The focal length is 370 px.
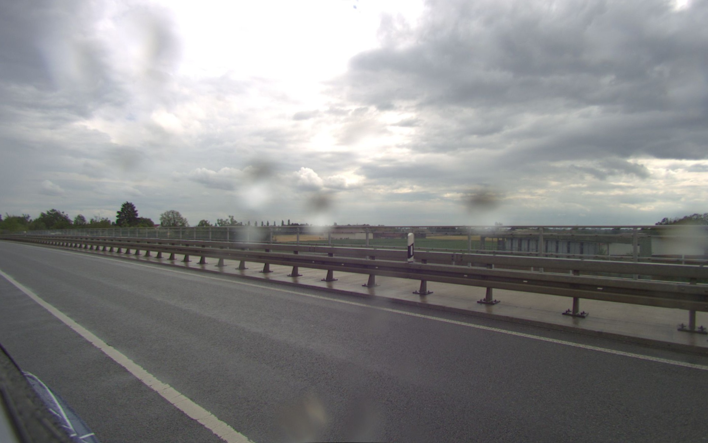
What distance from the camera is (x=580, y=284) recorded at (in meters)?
5.32

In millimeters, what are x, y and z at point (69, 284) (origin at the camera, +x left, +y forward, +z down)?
(7213, 9528, 1616)

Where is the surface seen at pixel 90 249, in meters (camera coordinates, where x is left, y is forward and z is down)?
(16.29, 23.25, 1.78)

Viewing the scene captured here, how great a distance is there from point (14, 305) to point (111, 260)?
1041cm

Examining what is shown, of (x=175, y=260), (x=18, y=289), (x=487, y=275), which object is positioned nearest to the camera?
(x=487, y=275)

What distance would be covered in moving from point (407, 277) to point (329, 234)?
6.55m

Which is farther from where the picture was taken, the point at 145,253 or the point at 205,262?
the point at 145,253

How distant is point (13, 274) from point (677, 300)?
16709mm

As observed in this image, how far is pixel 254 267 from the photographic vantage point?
12.1 metres

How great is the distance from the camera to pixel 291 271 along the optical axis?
1106cm

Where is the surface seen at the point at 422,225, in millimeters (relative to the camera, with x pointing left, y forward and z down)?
(-2235, 11072, 161)

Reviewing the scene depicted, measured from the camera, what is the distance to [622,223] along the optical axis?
7741 mm

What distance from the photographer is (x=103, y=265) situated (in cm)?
1415

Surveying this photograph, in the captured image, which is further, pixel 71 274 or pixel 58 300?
pixel 71 274

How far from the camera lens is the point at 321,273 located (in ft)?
34.4

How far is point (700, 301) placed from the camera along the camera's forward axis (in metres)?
4.43

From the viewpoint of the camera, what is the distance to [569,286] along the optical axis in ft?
17.8

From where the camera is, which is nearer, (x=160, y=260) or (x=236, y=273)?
(x=236, y=273)

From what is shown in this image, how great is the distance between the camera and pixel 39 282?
10004 millimetres

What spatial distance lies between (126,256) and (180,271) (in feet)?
26.0

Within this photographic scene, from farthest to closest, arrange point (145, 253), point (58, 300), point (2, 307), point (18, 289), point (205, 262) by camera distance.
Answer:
point (145, 253), point (205, 262), point (18, 289), point (58, 300), point (2, 307)

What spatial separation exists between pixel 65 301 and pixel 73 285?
2.58m

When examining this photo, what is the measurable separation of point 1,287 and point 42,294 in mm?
2399
